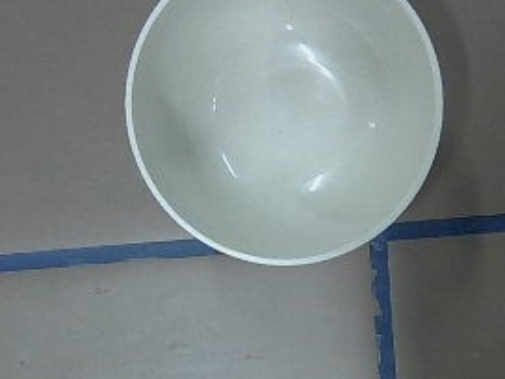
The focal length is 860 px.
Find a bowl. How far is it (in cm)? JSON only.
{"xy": [283, 88], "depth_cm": 48.0}
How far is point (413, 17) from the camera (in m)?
0.411
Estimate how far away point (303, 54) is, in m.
0.475
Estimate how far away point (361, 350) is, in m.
0.492
